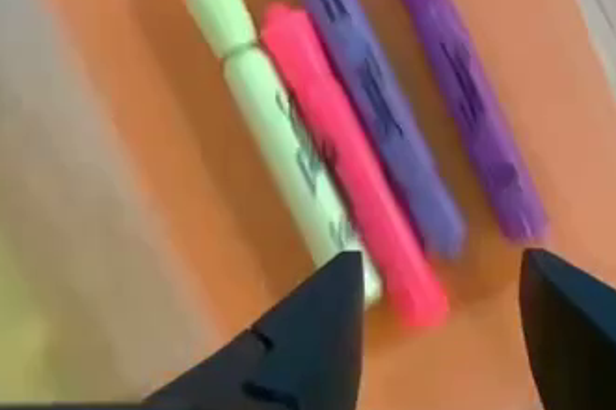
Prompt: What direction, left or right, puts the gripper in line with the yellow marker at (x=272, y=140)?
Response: left

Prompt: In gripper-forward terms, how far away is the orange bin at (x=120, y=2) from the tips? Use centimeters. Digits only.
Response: 12

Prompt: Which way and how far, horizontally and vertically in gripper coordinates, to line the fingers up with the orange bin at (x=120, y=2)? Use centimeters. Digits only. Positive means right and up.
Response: (-10, 4)

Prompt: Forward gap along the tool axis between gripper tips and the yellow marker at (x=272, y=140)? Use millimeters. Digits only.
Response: 91

